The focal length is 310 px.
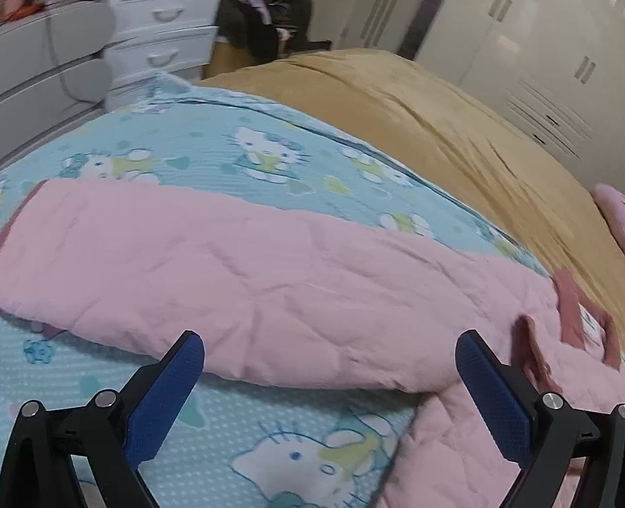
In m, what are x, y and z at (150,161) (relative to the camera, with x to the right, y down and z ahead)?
(-0.187, -0.104, 0.310)

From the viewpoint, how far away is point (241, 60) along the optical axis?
1.221m

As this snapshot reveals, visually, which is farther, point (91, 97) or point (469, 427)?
point (91, 97)

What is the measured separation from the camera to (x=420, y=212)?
1.361ft

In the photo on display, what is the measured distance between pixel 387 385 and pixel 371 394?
0.047 metres

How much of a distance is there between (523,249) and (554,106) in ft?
7.147

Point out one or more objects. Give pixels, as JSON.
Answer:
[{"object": "grey cabinet", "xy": [12, 95]}]

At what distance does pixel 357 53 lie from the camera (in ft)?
3.171

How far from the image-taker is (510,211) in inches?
20.21

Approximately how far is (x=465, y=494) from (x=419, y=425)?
2.96 inches

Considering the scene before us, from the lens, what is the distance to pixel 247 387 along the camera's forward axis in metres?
0.207

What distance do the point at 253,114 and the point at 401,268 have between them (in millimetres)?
317

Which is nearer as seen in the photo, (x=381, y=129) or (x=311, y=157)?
(x=311, y=157)

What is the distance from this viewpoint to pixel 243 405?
0.198 metres

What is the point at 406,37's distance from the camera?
6.545 ft

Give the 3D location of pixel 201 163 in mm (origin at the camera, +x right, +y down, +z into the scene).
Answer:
(-127, -102, 328)

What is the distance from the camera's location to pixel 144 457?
60mm
